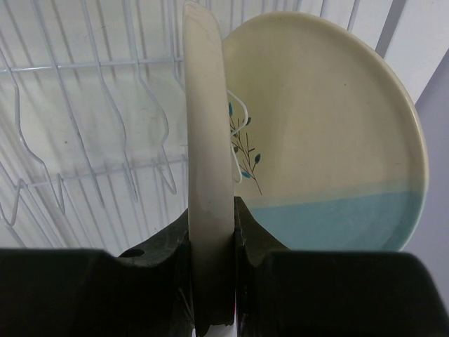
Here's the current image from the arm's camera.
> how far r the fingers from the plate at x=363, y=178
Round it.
About 0.09 m.
